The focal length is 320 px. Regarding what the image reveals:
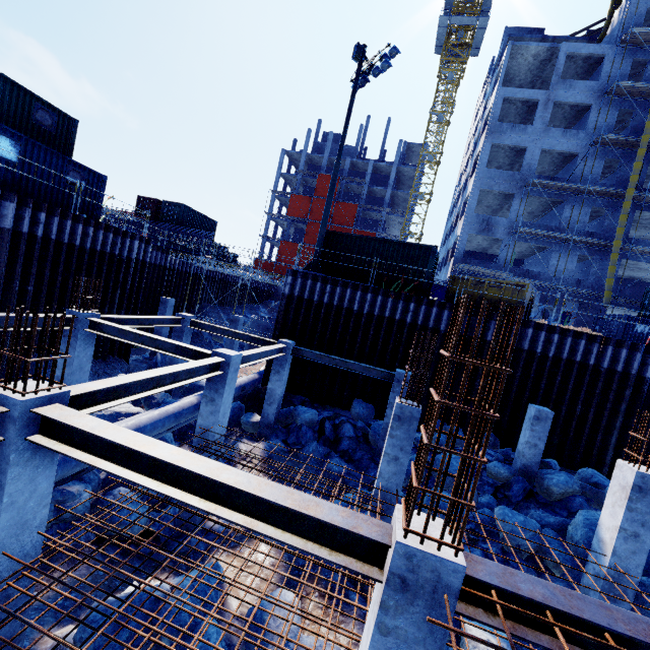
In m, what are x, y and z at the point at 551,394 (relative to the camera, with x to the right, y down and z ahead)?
(9.56, 2.93, 13.69)

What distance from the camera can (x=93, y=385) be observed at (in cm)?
506

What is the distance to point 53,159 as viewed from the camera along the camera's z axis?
567 inches

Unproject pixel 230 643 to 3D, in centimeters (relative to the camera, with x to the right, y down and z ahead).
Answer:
(-175, 587, 600)

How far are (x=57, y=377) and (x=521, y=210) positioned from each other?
109 feet

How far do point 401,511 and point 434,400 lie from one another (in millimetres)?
1232

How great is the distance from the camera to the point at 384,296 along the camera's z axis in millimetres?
15227

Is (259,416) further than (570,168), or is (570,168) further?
(570,168)

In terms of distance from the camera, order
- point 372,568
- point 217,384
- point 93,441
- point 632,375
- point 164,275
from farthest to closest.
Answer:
1. point 164,275
2. point 632,375
3. point 217,384
4. point 93,441
5. point 372,568

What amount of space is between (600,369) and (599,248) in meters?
19.2

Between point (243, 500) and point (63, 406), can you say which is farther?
point (63, 406)

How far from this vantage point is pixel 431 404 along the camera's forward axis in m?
3.29

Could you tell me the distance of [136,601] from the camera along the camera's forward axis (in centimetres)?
555

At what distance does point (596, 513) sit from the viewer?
9336 millimetres

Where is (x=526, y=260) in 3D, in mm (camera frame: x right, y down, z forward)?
(21381, -6840, 34469)

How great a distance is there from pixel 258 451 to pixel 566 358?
517 inches

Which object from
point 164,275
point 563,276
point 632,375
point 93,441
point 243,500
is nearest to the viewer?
point 243,500

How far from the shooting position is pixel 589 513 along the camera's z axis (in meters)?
9.23

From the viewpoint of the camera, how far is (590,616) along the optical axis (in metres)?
2.72

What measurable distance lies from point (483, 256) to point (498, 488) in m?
30.2

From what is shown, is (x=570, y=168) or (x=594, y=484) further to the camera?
(x=570, y=168)

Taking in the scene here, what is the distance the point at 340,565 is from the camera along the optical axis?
10.2 ft

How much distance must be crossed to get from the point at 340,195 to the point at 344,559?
5790 cm
